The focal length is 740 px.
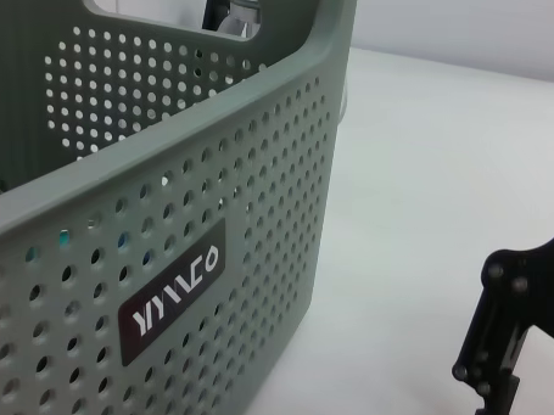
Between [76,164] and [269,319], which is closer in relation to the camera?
[76,164]

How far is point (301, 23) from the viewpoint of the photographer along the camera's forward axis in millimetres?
367

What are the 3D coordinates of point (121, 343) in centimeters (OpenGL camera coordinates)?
(-4.3, -3.8, -20.2)

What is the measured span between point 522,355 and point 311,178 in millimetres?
152

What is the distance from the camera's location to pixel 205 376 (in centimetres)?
26.4

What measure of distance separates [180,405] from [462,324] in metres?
0.200

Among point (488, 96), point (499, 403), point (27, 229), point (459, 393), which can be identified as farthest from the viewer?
point (488, 96)

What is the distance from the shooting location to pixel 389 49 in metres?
0.924

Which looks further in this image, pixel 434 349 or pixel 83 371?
pixel 434 349

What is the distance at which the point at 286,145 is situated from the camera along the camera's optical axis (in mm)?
277

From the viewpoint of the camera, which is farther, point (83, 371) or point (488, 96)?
point (488, 96)

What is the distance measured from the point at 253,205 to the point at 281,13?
146 mm

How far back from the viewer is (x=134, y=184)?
7.30 inches

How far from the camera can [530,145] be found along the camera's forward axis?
65.3cm

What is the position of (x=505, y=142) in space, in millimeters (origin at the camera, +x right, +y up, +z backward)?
(196, 56, -656)

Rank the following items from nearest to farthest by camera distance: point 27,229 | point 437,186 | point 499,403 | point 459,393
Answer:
point 27,229 → point 499,403 → point 459,393 → point 437,186

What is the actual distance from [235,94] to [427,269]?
264 mm

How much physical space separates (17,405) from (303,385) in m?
0.197

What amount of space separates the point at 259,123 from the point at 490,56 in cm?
70.2

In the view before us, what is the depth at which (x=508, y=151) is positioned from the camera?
0.638 metres

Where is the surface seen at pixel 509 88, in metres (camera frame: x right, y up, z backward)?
(0.244, 0.126, -0.807)

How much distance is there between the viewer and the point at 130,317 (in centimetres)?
20.3

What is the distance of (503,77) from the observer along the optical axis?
0.845 metres
